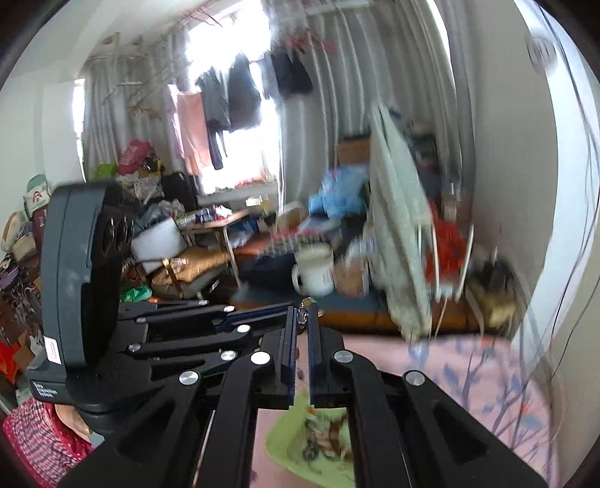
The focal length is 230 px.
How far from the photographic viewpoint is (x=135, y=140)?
5.885 ft

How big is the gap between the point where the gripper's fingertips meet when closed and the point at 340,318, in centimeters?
36.3

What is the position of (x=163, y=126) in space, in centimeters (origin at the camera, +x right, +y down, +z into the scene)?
(-145.1, -134.9, 181.6)

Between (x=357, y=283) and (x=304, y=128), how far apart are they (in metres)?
1.324

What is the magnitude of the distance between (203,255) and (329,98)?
4.886 ft

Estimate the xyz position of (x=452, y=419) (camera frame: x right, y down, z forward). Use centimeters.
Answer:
(4.4, 4.8, 4.3)

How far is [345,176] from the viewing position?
3.305 ft

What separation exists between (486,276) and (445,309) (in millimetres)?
113

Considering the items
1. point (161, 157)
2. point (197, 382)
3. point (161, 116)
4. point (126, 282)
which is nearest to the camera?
point (197, 382)

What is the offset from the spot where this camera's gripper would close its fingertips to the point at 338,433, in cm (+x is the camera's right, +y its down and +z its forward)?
(5.1, 21.3, 12.1)

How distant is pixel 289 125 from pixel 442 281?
145.3cm

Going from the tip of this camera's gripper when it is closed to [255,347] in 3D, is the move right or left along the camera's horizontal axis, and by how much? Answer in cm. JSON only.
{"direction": "left", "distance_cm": 2.6}

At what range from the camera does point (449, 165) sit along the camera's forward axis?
24.54 inches

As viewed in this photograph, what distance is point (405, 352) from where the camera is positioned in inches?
14.73

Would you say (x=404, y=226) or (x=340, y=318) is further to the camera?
(x=340, y=318)

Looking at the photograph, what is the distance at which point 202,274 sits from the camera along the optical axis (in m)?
1.538

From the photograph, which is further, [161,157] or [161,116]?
[161,157]

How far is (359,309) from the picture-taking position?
462 millimetres

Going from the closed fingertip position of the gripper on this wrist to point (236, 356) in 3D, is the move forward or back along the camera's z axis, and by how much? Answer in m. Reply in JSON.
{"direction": "back", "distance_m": 0.039}

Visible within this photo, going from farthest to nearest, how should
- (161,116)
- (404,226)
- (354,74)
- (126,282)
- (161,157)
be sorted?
(161,157), (161,116), (126,282), (354,74), (404,226)

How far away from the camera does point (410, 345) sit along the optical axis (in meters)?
0.382

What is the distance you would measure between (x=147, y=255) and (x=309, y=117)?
1.567 meters

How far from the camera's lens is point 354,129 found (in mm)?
1397

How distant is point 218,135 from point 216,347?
1.649 meters

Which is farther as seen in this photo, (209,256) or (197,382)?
(209,256)

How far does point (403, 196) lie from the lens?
33.1cm

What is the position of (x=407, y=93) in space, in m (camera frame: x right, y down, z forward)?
(0.734, -1.124, 1.180)
